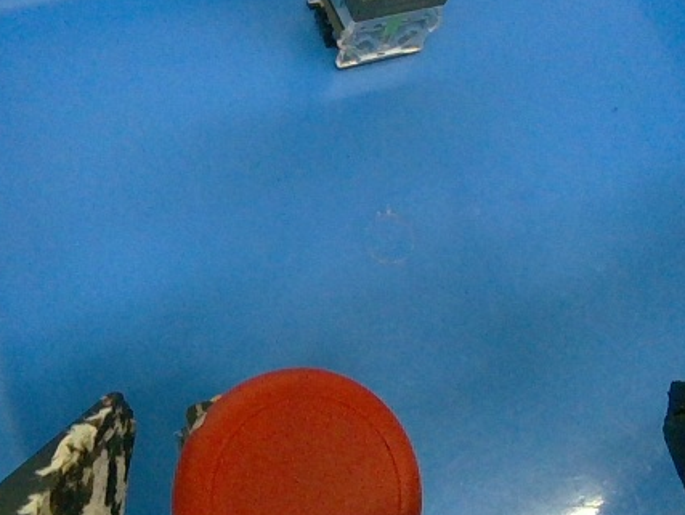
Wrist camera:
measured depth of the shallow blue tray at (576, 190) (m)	0.22
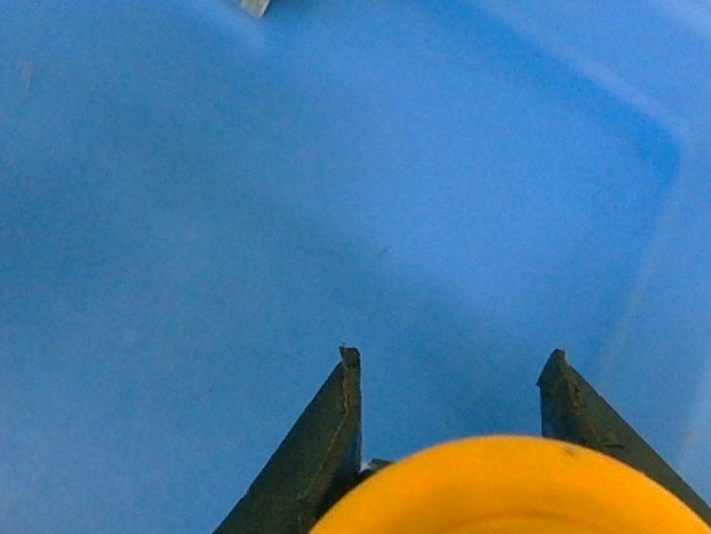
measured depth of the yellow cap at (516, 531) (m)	0.06
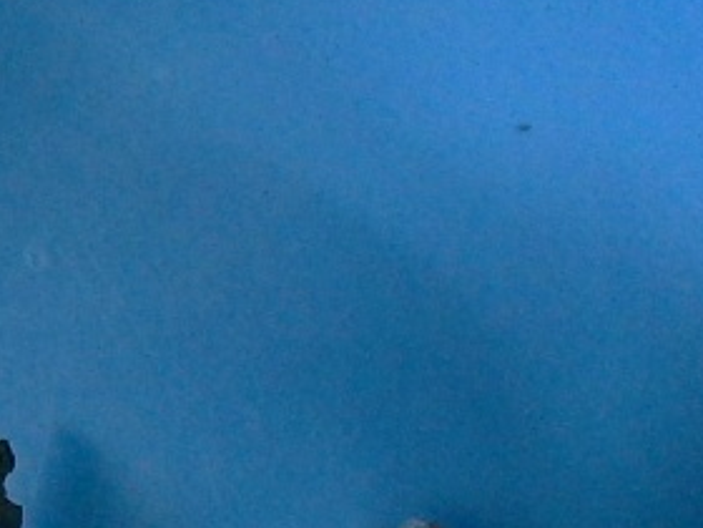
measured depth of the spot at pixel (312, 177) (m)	0.12
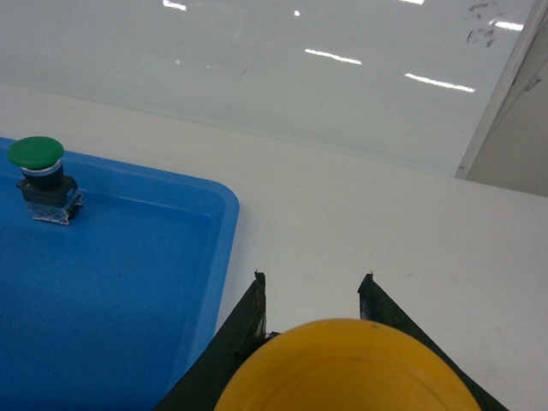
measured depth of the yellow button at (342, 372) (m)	0.06
